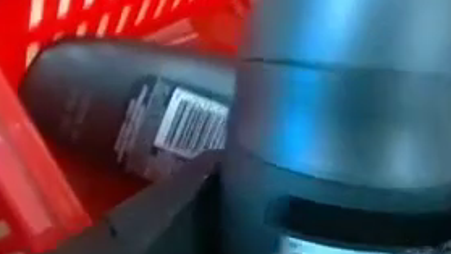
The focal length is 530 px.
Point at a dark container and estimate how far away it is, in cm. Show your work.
Position in the image: (122, 117)
Edge pixels: (113, 165), (136, 41)
Size in the image = sqrt((136 - 113)^2 + (165 - 41)^2) = 126 px
True size ≈ 3.4 cm
Depth = focal length * true size / size in the image = 530 * 3.4 / 126 = 14.3 cm
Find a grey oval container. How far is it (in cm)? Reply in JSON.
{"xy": [356, 94], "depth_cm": 7.8}
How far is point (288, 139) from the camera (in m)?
0.08
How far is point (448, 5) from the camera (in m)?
0.08
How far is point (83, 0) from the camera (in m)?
0.13
